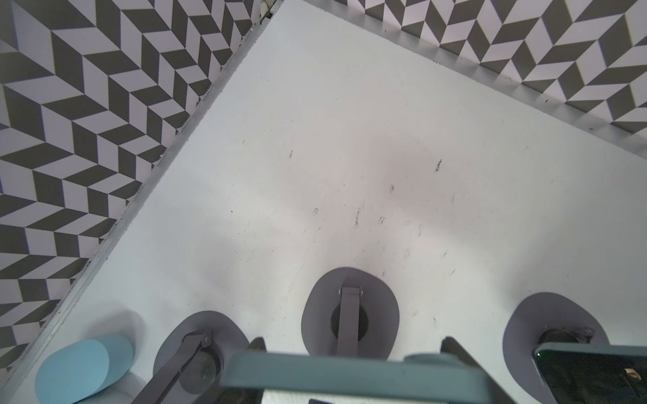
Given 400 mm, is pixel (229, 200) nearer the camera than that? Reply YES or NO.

YES

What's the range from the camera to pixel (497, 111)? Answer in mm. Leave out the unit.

233

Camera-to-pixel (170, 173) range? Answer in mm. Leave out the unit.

231

